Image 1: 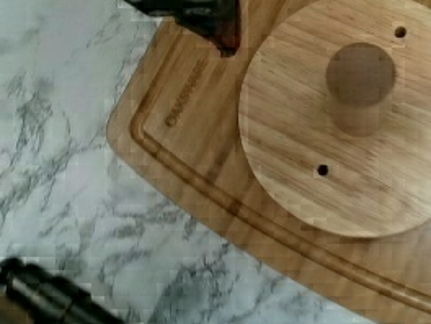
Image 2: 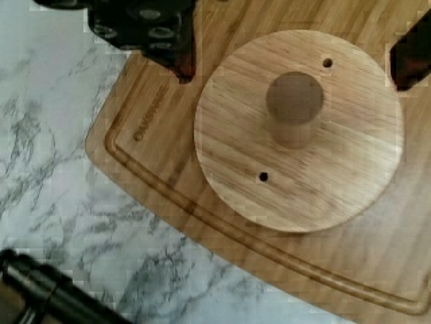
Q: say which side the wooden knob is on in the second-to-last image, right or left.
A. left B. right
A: B. right
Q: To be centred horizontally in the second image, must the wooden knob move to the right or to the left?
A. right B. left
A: B. left
